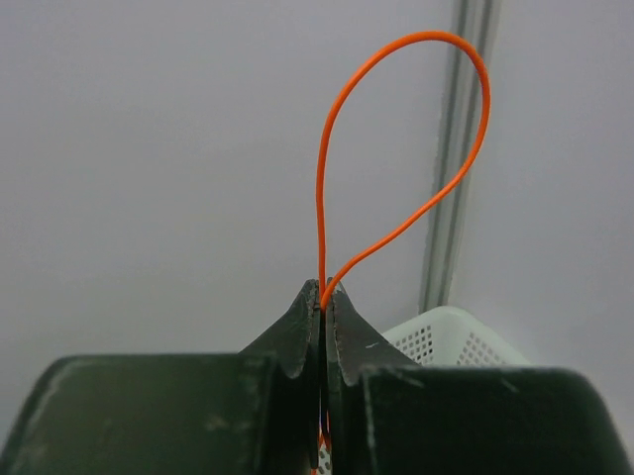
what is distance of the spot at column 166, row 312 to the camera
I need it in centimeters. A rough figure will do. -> I'd estimate 40 cm.
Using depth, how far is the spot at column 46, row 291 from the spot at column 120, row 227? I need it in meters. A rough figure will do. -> Roughly 0.09 m.
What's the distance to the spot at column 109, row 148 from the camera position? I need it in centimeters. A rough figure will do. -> The camera is 30 cm from the spot at column 109, row 148.
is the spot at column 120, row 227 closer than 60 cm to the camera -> yes
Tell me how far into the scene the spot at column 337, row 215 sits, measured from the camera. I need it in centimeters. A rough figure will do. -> It's 43 cm away.
